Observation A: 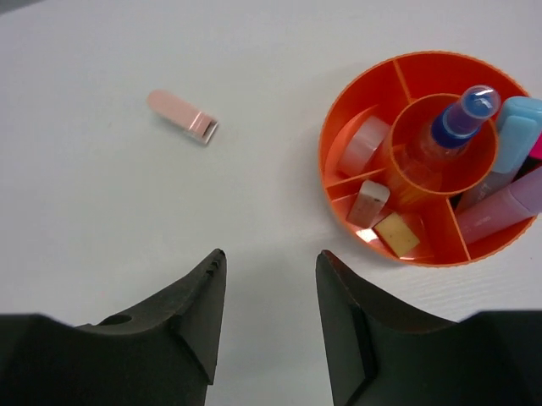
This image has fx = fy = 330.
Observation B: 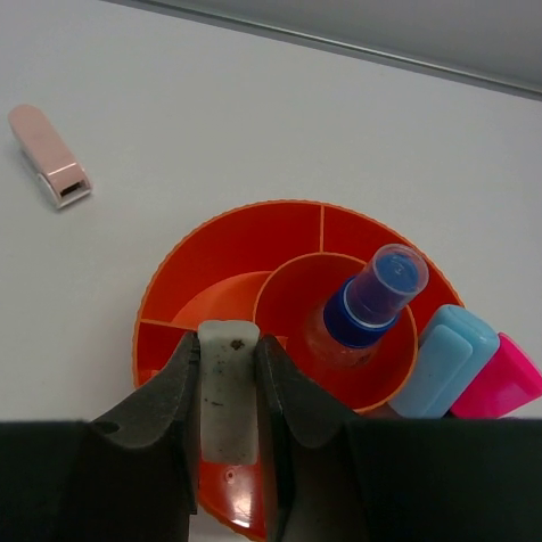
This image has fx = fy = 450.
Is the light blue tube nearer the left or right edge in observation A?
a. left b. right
b

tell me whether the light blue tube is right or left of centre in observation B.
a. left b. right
b

